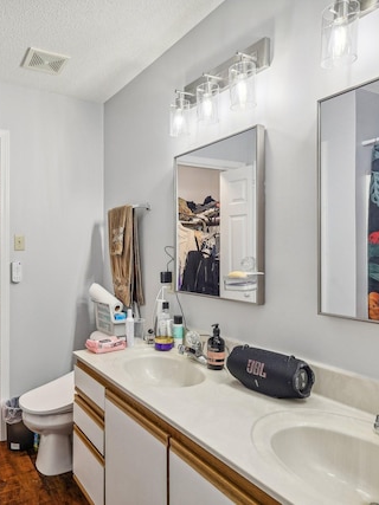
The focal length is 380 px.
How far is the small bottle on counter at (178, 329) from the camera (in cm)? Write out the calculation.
Endpoints: (178, 314), (178, 346)
Physical span ≈ 16.4 cm
Span in the image = 346 − 314 = 32 px
Depth = focal length × physical span / span in the image = 380 × 16.4 / 32 = 194.7 cm
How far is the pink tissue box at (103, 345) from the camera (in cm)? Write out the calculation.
Endpoints: (85, 347), (126, 343)
Physical span ≈ 20.6 cm
Span in the image = √((126 − 85)² + (347 − 343)²) = 41 px
Depth = focal length × physical span / span in the image = 380 × 20.6 / 41 = 190.9 cm
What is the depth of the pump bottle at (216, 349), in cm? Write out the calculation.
Endpoints: (216, 323), (216, 370)
Physical span ≈ 19.9 cm
Span in the image = 370 − 323 = 47 px
Depth = focal length × physical span / span in the image = 380 × 19.9 / 47 = 160.9 cm
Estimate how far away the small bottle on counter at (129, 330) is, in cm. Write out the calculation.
Endpoints: (130, 308), (129, 347)
Physical span ≈ 20.9 cm
Span in the image = √((130 − 129)² + (347 − 308)²) = 39 px
Depth = focal length × physical span / span in the image = 380 × 20.9 / 39 = 203.6 cm
